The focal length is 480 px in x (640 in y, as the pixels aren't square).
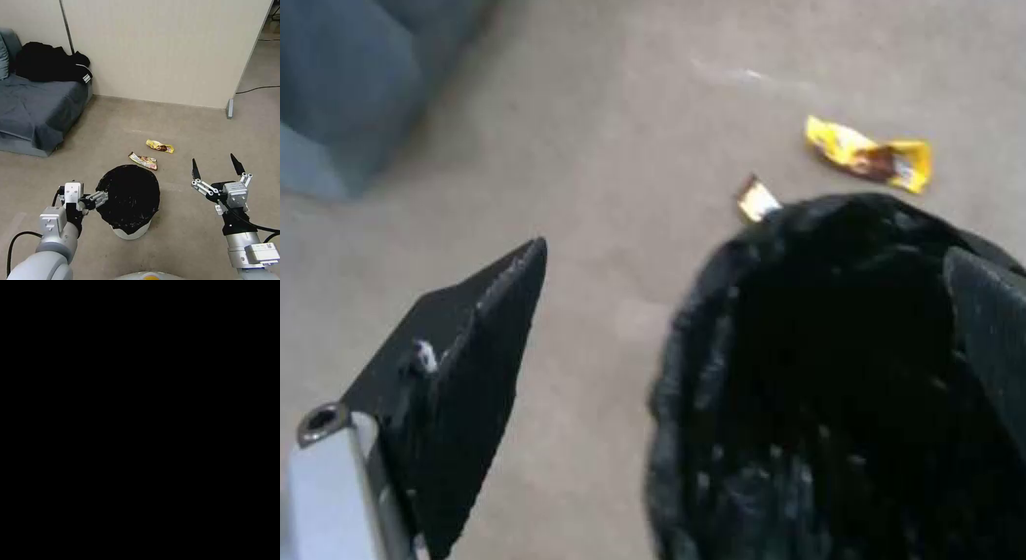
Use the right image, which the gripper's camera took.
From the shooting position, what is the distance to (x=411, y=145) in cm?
72.8

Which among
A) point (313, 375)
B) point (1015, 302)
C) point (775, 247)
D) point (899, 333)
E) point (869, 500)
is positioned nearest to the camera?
point (1015, 302)

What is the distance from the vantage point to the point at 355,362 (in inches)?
21.75

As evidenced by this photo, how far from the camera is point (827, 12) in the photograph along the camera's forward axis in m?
0.890

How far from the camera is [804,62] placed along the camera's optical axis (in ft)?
2.663

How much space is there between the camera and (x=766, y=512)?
45.5 cm

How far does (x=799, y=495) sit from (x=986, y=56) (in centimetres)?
75.0

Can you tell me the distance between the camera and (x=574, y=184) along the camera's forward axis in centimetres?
67.7

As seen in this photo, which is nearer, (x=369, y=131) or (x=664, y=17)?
(x=369, y=131)

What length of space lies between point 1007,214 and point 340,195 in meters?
0.912

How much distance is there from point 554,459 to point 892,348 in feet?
1.075

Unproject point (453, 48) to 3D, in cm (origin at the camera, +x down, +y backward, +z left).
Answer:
(-28.9, -81.5, 32.8)

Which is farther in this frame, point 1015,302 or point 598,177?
point 598,177

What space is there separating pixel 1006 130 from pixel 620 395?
0.689 m

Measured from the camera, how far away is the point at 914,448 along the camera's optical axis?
0.384m

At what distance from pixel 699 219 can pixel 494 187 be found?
28.7cm

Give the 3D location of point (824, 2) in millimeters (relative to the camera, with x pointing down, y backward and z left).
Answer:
(-411, -909, -340)

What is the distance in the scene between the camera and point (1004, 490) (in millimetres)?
312

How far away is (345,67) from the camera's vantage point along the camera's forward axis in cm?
53.2

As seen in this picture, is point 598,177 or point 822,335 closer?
point 822,335

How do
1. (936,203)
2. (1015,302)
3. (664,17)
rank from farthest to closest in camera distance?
(664,17), (936,203), (1015,302)

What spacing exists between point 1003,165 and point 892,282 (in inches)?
20.70

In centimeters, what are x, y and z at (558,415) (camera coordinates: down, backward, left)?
(10.7, -51.3, 9.7)
